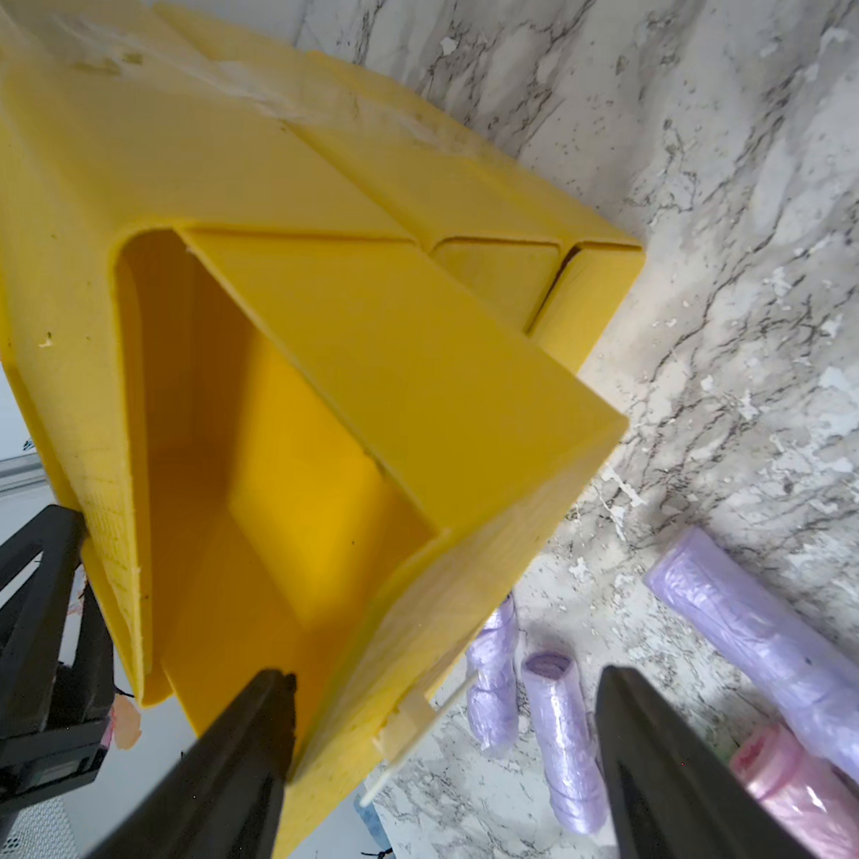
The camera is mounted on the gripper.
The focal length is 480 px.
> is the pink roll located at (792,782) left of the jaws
No
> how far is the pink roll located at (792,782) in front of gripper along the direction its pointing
About 6.3 cm, forward only.
